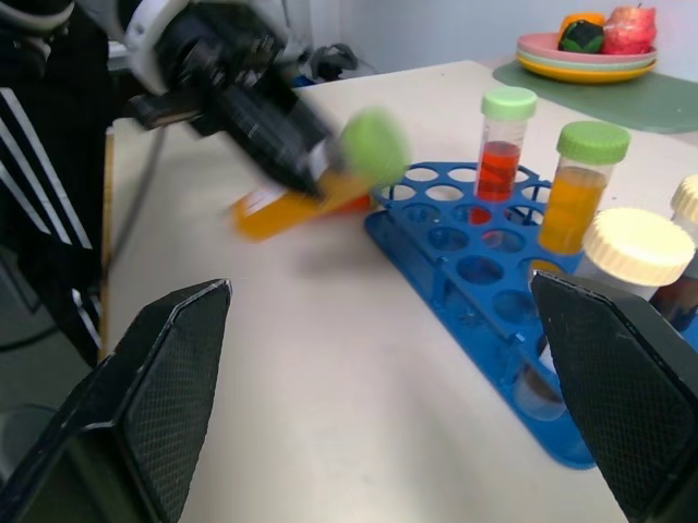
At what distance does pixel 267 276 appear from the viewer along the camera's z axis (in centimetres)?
32.5

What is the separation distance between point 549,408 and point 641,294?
0.275 feet

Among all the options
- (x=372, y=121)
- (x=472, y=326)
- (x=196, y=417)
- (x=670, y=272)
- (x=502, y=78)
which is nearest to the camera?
(x=196, y=417)

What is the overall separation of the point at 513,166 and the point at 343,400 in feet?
0.65

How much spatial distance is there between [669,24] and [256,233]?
753mm

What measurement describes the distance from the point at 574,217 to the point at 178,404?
24.8 cm

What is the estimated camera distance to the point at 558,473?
0.20 metres

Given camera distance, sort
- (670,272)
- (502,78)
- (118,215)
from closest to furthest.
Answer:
(670,272)
(118,215)
(502,78)

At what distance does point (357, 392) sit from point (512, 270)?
4.52 inches

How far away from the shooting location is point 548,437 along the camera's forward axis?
21.3cm

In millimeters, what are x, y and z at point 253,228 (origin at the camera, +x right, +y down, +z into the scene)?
(-51, -18, 244)

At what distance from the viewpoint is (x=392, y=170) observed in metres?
0.20

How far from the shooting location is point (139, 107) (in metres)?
0.18

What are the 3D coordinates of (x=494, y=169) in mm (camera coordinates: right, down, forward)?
(107, -64, 305)

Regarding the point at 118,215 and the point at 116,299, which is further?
the point at 118,215

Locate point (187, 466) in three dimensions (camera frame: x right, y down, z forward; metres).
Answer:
(-0.026, 0.035, 0.071)

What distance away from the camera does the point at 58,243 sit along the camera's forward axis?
0.80m

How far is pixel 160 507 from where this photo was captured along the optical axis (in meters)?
0.06

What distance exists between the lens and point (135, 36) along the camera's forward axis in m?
0.20

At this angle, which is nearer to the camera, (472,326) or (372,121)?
(372,121)

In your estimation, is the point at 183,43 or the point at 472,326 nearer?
the point at 183,43

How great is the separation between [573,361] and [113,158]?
1.917ft

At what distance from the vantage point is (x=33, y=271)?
0.82 meters
